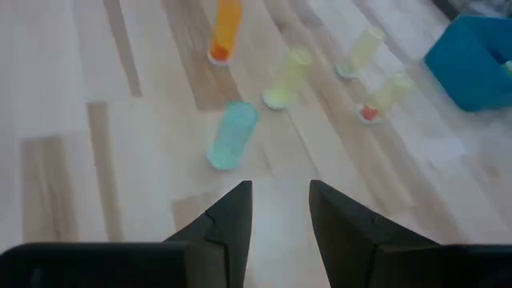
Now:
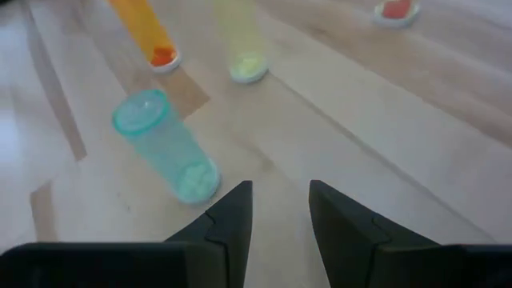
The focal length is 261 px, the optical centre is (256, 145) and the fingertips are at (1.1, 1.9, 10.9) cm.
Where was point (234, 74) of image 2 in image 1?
[265, 97]
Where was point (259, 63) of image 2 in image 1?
[283, 100]
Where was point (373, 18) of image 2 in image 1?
[354, 109]
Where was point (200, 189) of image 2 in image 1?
[226, 162]
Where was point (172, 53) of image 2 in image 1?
[228, 56]
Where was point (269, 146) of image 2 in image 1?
[272, 156]
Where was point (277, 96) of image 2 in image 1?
[286, 127]
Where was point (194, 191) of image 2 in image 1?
[224, 162]
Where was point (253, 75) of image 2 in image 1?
[277, 106]
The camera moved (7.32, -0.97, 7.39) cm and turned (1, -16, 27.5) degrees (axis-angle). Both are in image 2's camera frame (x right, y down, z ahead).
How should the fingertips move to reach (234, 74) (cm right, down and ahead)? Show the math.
Same point in image 1: (265, 97)
Lens distortion: small
With the camera's turn undone = (265, 97) rotated by (-1, 16, -27.5) degrees = (314, 84)
Parallax in x = 314 - 234 = 80 px
Pixels from centre = 314 - 256 = 58 px
Depth = (focal length * move right - pixels from centre * move ahead) / parallax = (261 * 7.32 - 58 * 7.39) / 80 = (1910.52 - 428.62) / 80 = 1481.9 / 80 = 18.5 cm
Right of the camera = (x - centre x) * depth / focal length = (234 - 256) * 18.5 / 261 = -1.6 cm
Down from the camera = (y - centre y) * depth / focal length = (74 - 145) * 18.5 / 261 = -5.0 cm
Offset = (right, down, depth) - fingertips = (-1.6, -5.0, 18.5) - (1.1, 1.9, 10.9) = (-2.7, -6.9, 7.6) cm
Would closing now pinch that exact spot? no
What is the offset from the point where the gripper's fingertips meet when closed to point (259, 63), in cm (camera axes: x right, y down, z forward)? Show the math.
Same point in image 1: (283, 100)
Lens distortion: small
With the camera's turn undone = (283, 100) rotated by (-1, 16, -27.5) degrees = (333, 76)
Parallax in x = 333 - 259 = 74 px
Pixels from centre = 333 - 256 = 77 px
Depth = (focal length * move right - pixels from centre * move ahead) / parallax = (261 * 7.32 - 77 * 7.39) / 74 = (1910.52 - 569.03) / 74 = 1341.49 / 74 = 18.1 cm
Right of the camera = (x - centre x) * depth / focal length = (259 - 256) * 18.1 / 261 = 0.2 cm
Down from the camera = (y - centre y) * depth / focal length = (63 - 145) * 18.1 / 261 = -5.7 cm
Offset = (right, down, depth) - fingertips = (0.2, -5.7, 18.1) - (1.1, 1.9, 10.9) = (-0.9, -7.6, 7.2) cm
Would closing now pinch that exact spot? no
